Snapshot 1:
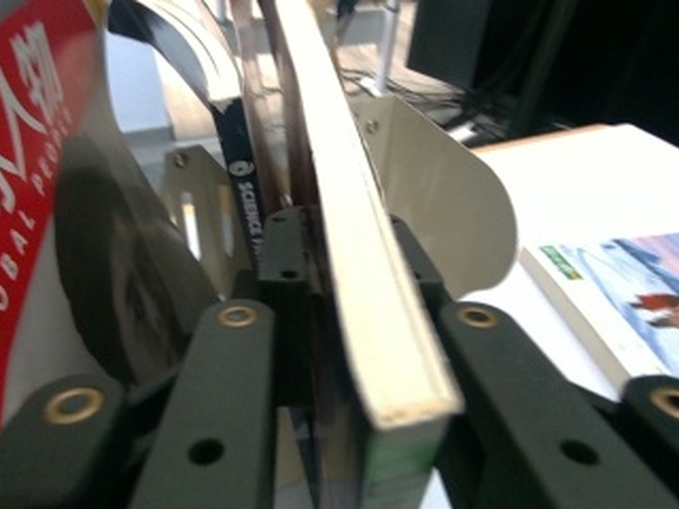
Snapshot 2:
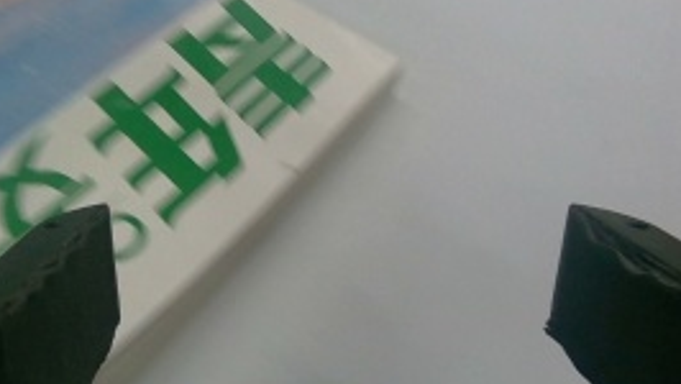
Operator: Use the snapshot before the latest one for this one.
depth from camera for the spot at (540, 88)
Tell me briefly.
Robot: Maybe 1.671m.
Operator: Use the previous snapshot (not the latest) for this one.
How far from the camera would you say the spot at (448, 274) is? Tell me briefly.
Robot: The camera is 0.302m from the spot at (448, 274).
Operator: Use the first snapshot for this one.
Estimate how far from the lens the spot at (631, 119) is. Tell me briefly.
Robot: 1.571m from the camera.
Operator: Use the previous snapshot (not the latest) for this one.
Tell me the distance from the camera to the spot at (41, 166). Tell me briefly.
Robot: The spot at (41, 166) sits about 0.132m away.
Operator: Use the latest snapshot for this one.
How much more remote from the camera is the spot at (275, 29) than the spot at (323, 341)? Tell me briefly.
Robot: It's 0.043m deeper.
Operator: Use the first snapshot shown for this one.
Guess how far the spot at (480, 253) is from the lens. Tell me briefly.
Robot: Estimated at 0.268m.
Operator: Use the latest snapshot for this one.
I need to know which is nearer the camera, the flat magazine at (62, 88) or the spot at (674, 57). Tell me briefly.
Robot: The flat magazine at (62, 88), I think.
